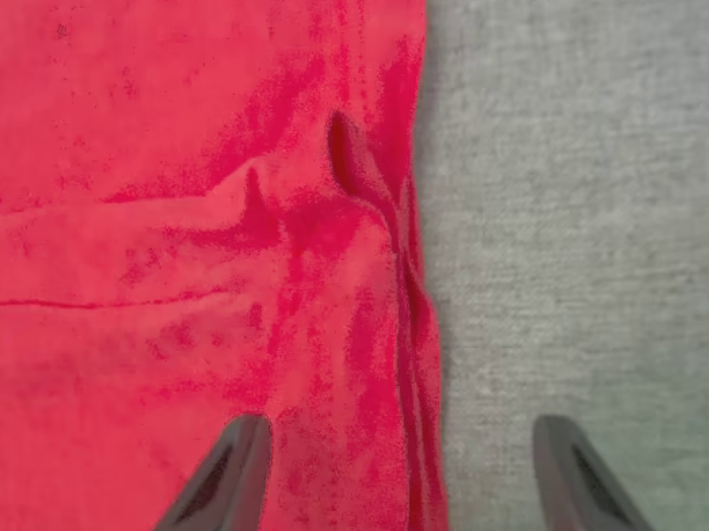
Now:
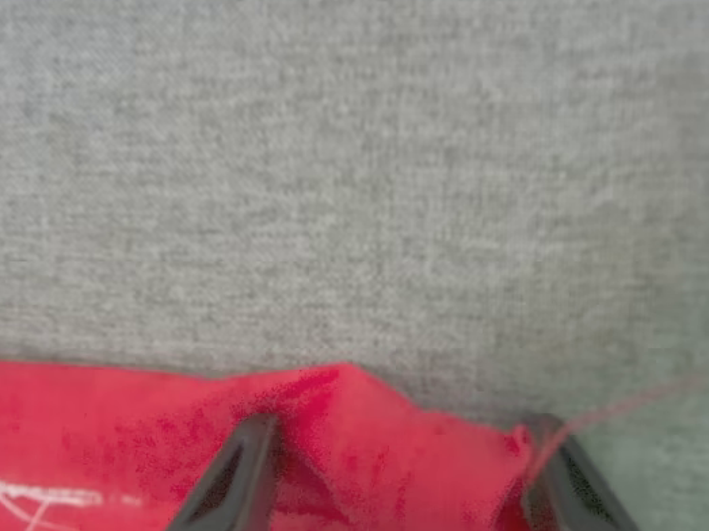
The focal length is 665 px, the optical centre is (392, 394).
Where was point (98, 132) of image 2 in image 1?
out of view
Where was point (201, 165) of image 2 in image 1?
out of view
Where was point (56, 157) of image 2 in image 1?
out of view
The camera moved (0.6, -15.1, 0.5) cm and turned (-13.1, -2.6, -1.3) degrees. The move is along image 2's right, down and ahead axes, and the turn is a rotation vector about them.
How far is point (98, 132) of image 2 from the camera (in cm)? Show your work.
In image 1: out of view, so can't triangulate
Estimated depth ≈ 10.5 cm
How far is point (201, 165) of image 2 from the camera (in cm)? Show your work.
In image 1: out of view, so can't triangulate
Estimated depth ≈ 10.1 cm
